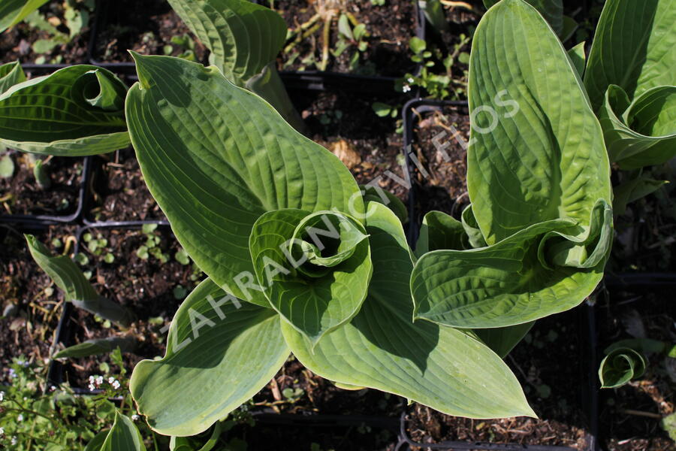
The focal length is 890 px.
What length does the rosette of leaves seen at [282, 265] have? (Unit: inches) 9.7
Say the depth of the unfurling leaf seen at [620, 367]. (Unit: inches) 21.3
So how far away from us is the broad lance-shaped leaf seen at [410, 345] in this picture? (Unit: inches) 18.5
